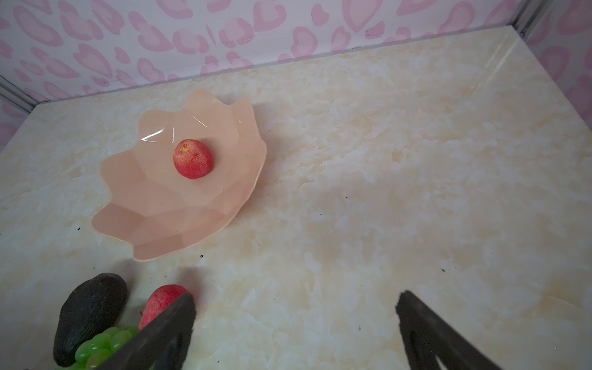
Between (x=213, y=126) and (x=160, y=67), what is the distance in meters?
0.293

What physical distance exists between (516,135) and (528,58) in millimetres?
159

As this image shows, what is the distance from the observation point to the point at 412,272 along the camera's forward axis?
0.237 meters

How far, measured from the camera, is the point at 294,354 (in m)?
0.224

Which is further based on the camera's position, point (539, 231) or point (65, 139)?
point (65, 139)

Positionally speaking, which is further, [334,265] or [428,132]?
[428,132]

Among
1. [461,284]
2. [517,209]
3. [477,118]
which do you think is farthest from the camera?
[477,118]

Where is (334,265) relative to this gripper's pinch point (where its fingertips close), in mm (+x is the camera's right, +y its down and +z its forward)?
(51, 42, 161)

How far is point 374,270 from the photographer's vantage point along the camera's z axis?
24.5cm

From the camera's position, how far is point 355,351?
216 millimetres

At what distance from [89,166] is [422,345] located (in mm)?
577

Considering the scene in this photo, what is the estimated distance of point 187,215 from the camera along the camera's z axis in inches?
12.18

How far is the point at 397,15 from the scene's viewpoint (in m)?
0.397

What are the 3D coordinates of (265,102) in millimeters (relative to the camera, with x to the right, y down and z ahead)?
(-56, -150, 401)

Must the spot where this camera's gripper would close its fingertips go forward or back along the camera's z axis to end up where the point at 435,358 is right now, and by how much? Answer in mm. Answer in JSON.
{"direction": "back", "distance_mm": 24}

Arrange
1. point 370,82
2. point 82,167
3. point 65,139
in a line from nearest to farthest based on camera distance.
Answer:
point 370,82 → point 82,167 → point 65,139

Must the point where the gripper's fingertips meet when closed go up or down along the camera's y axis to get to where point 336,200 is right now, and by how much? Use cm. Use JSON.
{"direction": "up", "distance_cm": 3.1}

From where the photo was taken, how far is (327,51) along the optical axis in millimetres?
459

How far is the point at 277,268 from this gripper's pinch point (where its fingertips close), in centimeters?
17.9

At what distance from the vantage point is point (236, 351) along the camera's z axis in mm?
235

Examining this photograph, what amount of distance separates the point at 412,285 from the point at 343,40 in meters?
0.443

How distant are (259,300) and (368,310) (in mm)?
127

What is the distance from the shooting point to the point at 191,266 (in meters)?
0.287

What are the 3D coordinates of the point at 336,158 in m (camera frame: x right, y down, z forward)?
(0.065, -0.037, 0.319)

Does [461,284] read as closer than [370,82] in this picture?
Yes

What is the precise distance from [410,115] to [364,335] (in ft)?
0.974

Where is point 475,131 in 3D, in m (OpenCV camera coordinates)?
(0.261, -0.072, 0.298)
